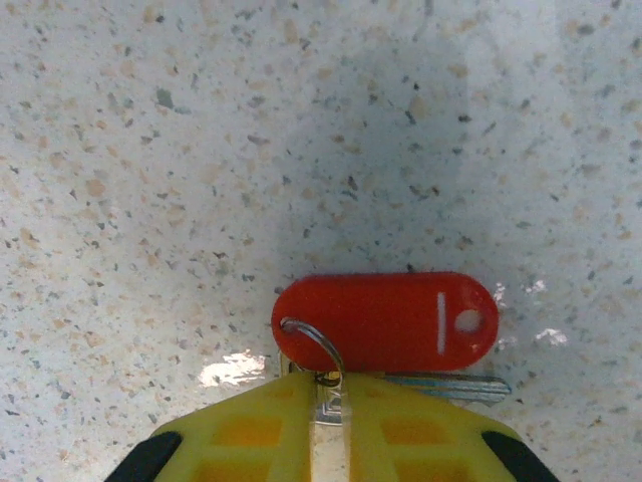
* **Distance (pixel [223, 242], pixel [501, 136]) (cm):** 6.1
* **estimated 3D distance, pixel [124, 405] to pixel [584, 383] (cm):** 11.5
* **pixel [22, 448] rearward offset from pixel [209, 294] (cm):** 2.6
* **pixel [501, 136] depth (from camera) (cm):** 7.3
* **depth of pixel [293, 168] (cm):** 8.1
